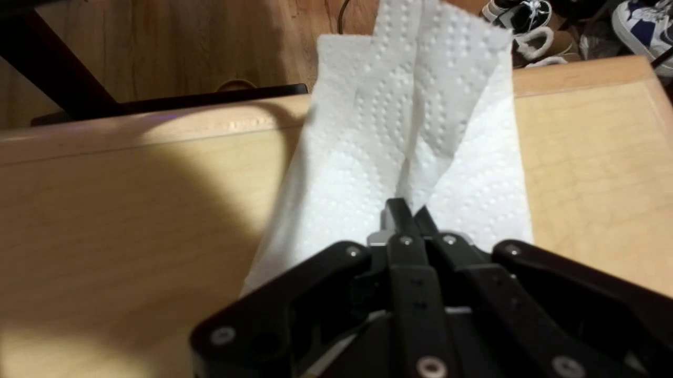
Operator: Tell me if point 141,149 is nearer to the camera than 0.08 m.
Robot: nope
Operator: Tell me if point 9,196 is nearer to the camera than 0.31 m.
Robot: yep
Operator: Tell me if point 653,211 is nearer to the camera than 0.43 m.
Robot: yep
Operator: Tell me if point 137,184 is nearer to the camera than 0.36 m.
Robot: yep
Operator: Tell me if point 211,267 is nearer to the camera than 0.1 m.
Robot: nope
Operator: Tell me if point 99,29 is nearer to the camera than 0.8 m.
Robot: nope
